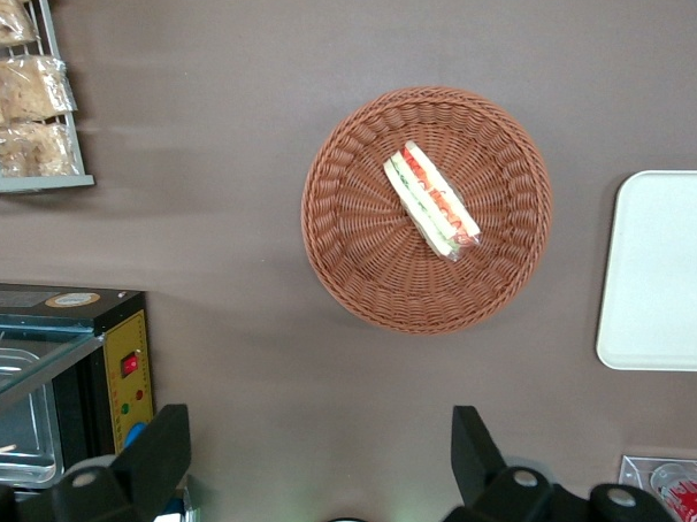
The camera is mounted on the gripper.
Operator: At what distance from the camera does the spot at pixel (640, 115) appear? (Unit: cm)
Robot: 53.3
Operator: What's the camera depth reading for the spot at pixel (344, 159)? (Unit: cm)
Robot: 54.9
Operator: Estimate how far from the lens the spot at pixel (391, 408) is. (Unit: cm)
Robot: 64.7
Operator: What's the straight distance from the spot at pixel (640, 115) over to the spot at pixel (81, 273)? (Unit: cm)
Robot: 76.6
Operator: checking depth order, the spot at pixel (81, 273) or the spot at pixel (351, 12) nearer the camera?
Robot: spot at pixel (351, 12)
